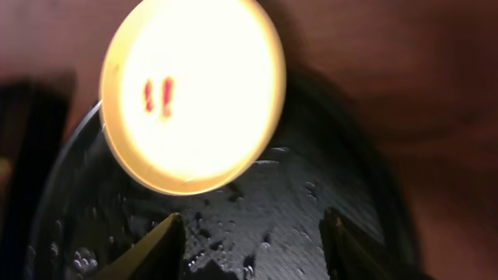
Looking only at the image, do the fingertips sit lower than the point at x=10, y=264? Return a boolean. False
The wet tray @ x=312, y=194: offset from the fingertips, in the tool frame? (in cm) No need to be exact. Right 5 centimetres, down 5 centimetres and forward 9 centimetres
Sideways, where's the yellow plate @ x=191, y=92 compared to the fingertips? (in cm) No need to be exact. Left 5 centimetres
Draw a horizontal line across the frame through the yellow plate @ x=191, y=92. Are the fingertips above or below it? Below
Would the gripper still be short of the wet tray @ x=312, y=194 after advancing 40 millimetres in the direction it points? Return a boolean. True
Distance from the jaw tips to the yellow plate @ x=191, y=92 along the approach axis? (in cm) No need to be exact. About 15 centimetres
